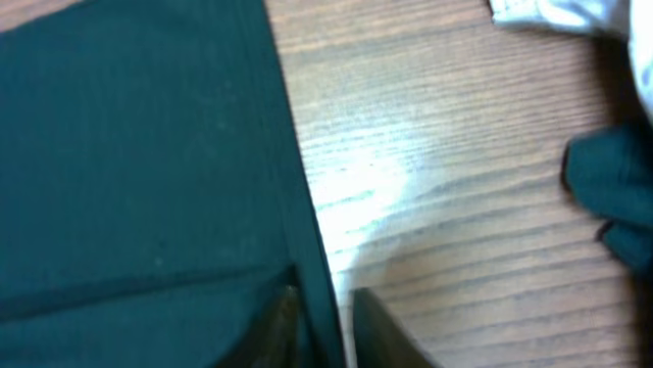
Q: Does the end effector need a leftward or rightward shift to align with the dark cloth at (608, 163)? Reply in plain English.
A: To bring the tool in line with the dark cloth at (608, 163), nudge it right.
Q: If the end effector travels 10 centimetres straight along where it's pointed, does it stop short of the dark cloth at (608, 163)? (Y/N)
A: N.
